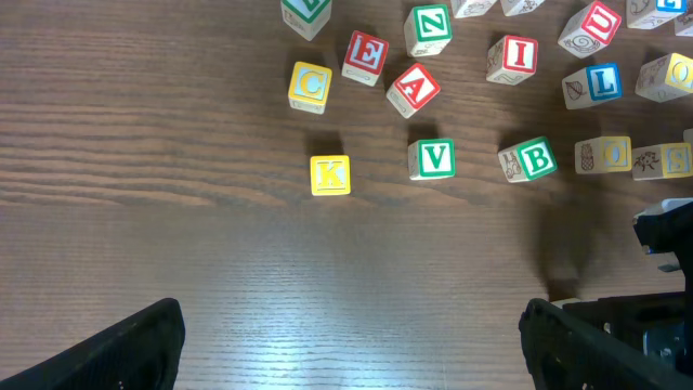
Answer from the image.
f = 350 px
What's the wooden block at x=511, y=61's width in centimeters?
~4.1 cm
